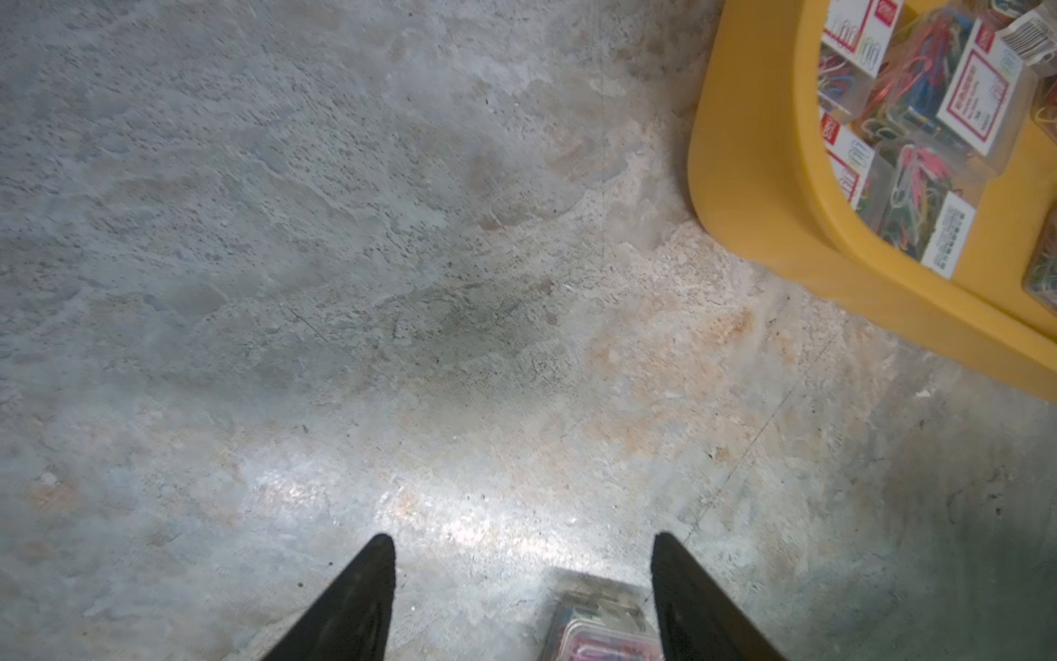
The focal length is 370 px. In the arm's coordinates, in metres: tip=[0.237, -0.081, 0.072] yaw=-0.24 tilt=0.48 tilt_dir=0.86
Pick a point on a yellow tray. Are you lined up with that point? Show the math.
Yellow tray: at (772, 207)
Where the gripper would land: (486, 457)
Error right in the image ≈ 0.084 m
Error up in the image ≈ 0.087 m
Image right, in the arm's axes = (cos(yaw), sin(yaw)) = (cos(-0.24), sin(-0.24)) = (0.971, -0.238)
Image up, in the arm's axes = (-sin(yaw), cos(yaw)) = (0.238, 0.971)
Move = error right × image right + error up × image up = 0.084 × (0.971, -0.238) + 0.087 × (0.238, 0.971) = (0.102, 0.064) m
Target = tip + move = (0.237, -0.081) + (0.102, 0.064) = (0.339, -0.017) m
Length of the move = √(0.102² + 0.064²) = 0.120 m
Lined up (within 0.02 m)? 0.120 ≥ 0.02, so no
